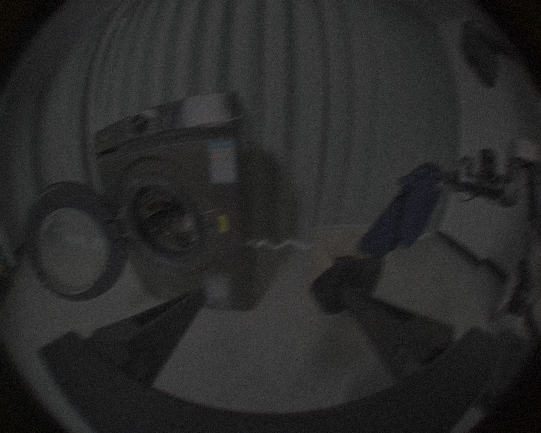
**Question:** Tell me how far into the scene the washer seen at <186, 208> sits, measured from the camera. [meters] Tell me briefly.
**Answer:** Estimated at 0.403 m.

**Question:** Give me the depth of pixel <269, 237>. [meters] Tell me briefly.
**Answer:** 1.127 m or so.

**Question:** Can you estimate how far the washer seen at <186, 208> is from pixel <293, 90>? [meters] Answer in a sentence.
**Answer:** I get 0.905 m.

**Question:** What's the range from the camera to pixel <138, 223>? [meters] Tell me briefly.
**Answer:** About 0.458 m from the camera.

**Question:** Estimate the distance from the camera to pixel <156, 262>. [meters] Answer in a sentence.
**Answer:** The camera is 0.501 m from pixel <156, 262>.

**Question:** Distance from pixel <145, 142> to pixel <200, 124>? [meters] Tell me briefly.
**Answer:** 0.188 m

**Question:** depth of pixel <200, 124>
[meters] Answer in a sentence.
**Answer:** The depth is 0.302 m.

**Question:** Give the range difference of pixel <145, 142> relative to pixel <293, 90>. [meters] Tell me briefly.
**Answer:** Looks like -0.410 m.

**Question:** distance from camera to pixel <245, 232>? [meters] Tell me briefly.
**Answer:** About 0.498 m.

